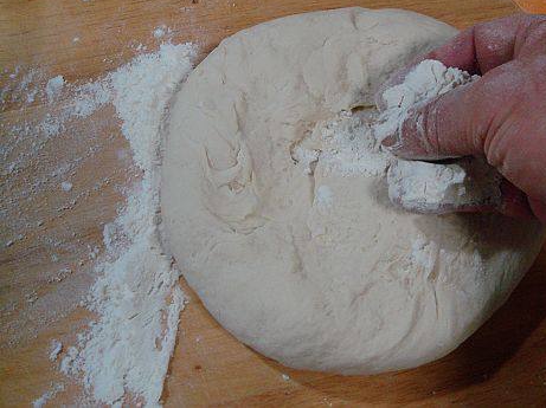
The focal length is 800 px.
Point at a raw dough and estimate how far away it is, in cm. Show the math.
Position in the image: (328, 214)
Edge pixels: (222, 44), (421, 363)
Apparent size = sqrt((421 - 222)^2 + (363 - 44)^2) = 376 px
Physical size: about 24.0 cm
Distance from the camera = focal length * physical size / apparent size = 800 * 24.0 / 376 = 51.1 cm
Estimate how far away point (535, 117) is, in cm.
39.9
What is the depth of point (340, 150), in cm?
51.9
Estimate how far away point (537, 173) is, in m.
0.407
